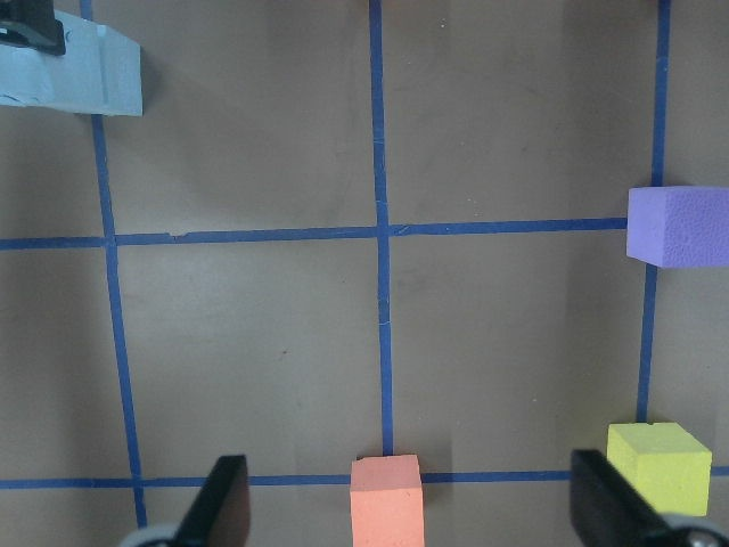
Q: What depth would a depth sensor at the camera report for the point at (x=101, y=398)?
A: approx. 0.501 m
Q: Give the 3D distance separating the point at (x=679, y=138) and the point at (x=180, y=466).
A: approx. 0.540 m
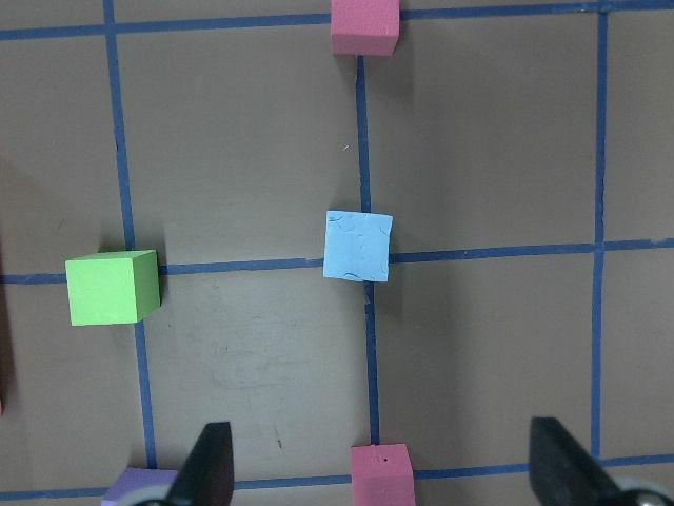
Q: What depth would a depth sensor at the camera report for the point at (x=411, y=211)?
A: approx. 0.498 m
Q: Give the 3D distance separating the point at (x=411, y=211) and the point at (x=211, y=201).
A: approx. 0.203 m
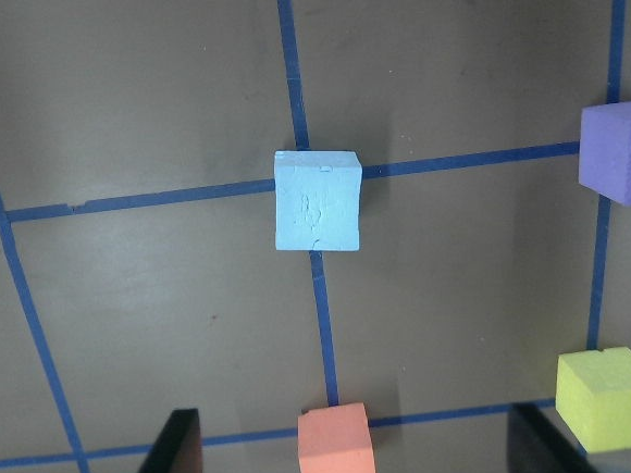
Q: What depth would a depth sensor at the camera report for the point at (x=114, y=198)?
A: approx. 0.395 m
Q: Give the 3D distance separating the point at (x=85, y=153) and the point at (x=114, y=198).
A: approx. 0.039 m
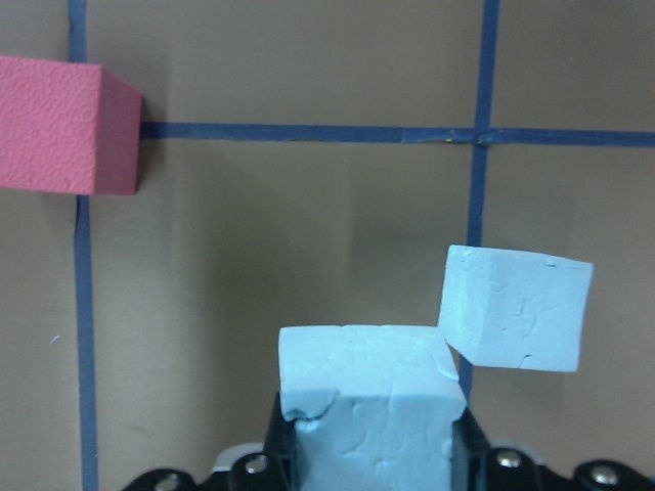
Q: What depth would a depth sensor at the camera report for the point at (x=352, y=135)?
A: approx. 0.293 m
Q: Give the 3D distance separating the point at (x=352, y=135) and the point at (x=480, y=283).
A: approx. 0.117 m
